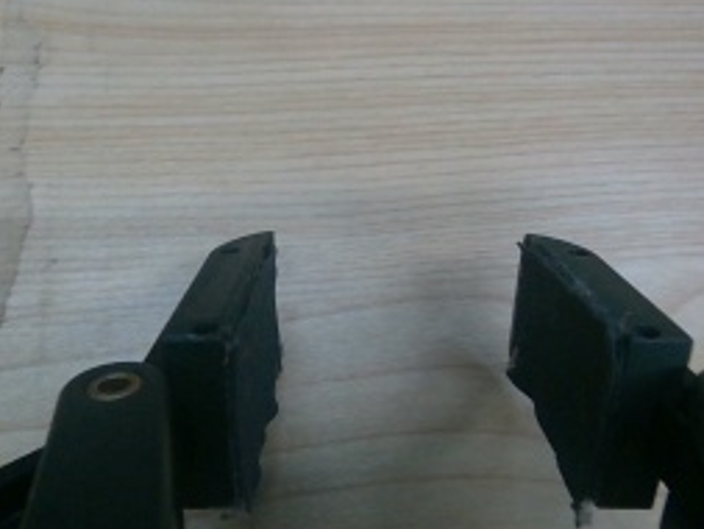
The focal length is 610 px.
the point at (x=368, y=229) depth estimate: 124 millimetres
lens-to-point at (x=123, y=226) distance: 121 millimetres
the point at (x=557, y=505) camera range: 102 millimetres
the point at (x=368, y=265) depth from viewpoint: 120 millimetres
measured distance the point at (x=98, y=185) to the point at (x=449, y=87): 82 millimetres
